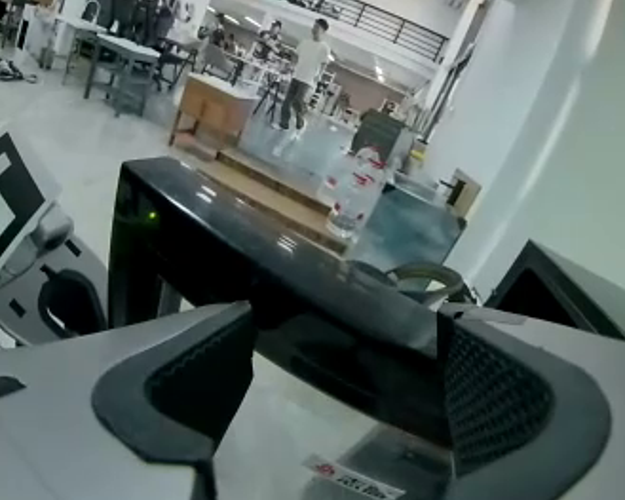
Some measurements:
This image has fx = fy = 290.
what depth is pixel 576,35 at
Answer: The camera is 80.3 cm from pixel 576,35.
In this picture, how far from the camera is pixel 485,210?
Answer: Its depth is about 134.0 cm.
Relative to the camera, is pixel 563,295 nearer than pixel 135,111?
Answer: yes
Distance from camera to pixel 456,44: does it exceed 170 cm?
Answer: yes
